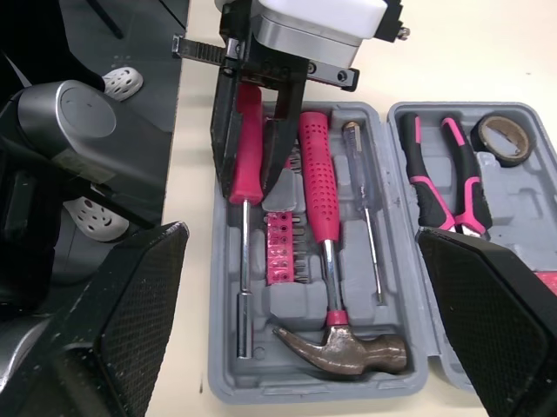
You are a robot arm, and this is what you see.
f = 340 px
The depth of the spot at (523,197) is ten inches.
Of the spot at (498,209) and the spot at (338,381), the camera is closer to the spot at (338,381).
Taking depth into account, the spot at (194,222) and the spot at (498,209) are eight inches apart.
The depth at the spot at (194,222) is nine inches.
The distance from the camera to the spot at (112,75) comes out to forty-three inches.
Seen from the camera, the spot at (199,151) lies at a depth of ten inches.
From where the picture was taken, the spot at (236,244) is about eight inches away.
